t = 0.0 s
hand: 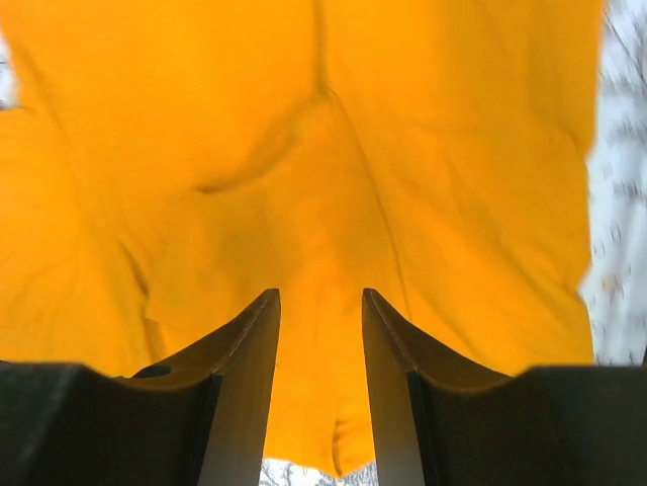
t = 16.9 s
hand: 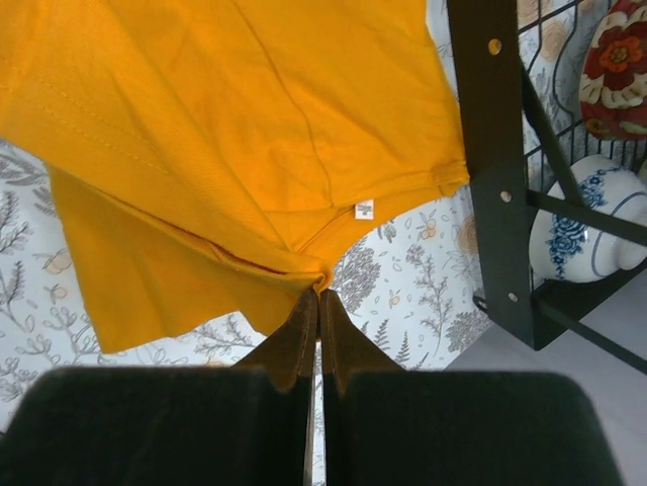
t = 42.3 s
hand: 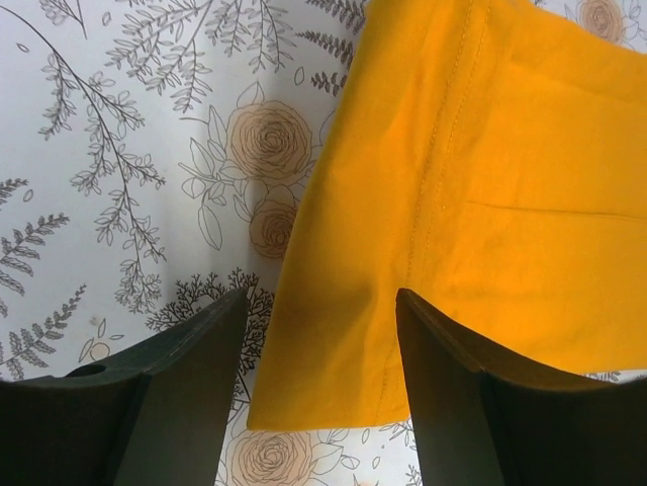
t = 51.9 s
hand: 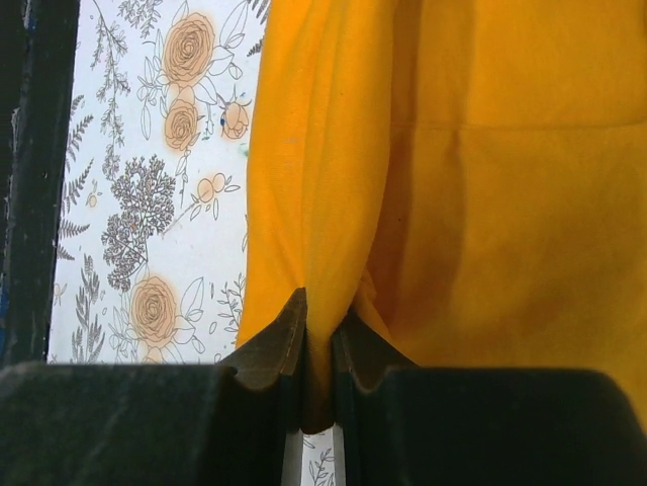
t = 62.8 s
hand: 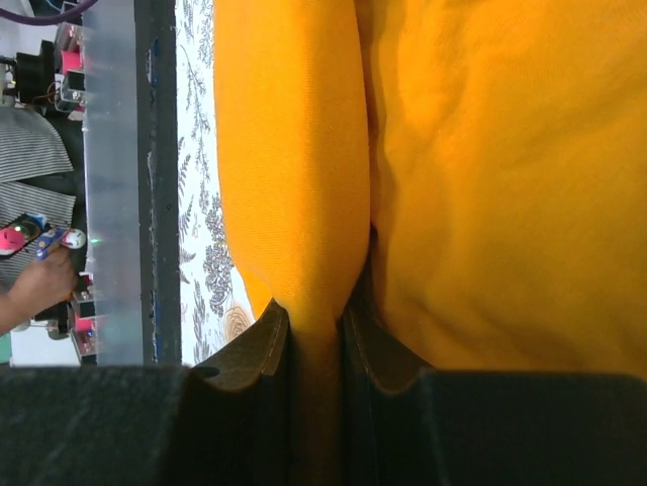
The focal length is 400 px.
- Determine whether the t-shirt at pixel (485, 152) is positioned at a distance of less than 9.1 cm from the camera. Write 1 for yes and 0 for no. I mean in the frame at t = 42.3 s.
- 0
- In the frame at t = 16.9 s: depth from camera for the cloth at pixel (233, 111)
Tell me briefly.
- The depth is 22.4 cm.
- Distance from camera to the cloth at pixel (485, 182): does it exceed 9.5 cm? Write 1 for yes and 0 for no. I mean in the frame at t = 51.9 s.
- 1
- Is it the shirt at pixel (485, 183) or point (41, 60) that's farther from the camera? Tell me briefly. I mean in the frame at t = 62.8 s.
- I'd go with point (41, 60).
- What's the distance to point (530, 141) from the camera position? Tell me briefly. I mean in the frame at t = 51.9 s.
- Estimated at 13.0 cm.
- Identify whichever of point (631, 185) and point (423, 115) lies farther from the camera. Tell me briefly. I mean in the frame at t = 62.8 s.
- Point (423, 115), by depth.
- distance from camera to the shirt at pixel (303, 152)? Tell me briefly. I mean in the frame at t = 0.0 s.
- Looks like 20.4 cm.
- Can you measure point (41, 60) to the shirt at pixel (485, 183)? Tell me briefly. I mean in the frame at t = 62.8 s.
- About 108.7 cm, straight-line.
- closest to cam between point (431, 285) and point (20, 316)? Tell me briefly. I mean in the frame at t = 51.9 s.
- Point (431, 285).
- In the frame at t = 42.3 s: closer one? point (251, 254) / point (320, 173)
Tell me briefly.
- It's point (320, 173).
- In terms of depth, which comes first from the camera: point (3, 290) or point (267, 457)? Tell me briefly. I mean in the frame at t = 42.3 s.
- Closer: point (3, 290)
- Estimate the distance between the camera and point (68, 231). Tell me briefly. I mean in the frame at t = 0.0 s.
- Looks like 23.2 cm.
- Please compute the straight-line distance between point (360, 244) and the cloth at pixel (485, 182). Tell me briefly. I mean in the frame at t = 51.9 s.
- Looks like 5.5 cm.
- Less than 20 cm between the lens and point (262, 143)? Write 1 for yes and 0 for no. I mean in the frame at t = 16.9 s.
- 0
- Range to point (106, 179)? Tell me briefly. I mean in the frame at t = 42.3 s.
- Maybe 16.3 cm.
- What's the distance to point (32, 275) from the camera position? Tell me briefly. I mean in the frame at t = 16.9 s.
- Approximately 22.7 cm.
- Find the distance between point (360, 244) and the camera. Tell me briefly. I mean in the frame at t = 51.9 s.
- 11.2 cm, roughly.
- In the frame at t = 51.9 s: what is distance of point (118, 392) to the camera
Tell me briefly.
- Estimated at 3.3 cm.
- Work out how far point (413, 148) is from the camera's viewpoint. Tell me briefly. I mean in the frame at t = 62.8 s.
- 11.6 cm from the camera.
